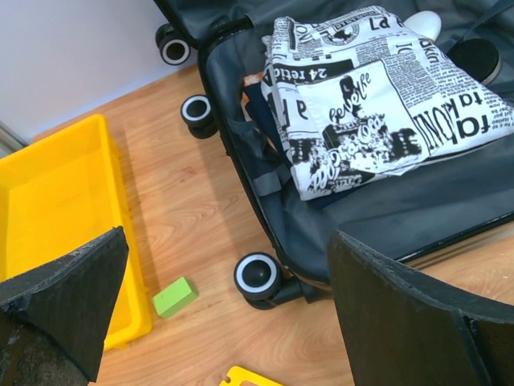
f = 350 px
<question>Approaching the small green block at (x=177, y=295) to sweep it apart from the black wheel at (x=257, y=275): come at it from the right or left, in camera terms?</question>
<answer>right</answer>
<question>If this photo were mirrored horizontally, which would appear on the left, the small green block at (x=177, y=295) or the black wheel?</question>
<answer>the black wheel</answer>
